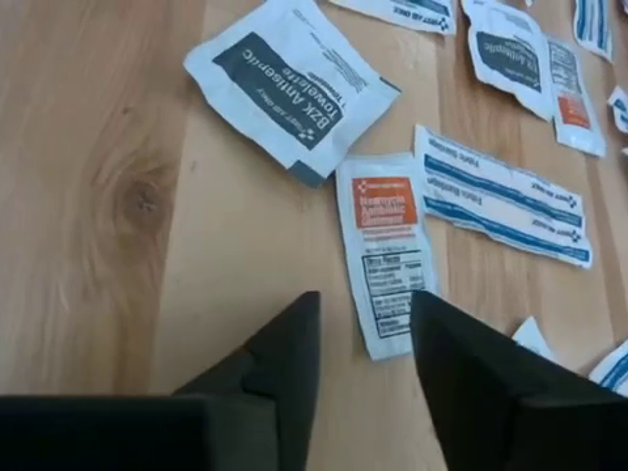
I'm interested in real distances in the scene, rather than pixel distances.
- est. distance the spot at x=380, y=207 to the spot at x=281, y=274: 3.9 cm
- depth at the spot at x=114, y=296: 9.3 cm
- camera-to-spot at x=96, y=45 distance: 10.5 cm
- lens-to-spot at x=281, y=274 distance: 11.1 cm
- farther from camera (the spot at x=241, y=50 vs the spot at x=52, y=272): the spot at x=241, y=50
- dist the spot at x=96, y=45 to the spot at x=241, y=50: 3.7 cm
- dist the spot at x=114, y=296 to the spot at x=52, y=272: 1.3 cm
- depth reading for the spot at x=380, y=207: 13.1 cm
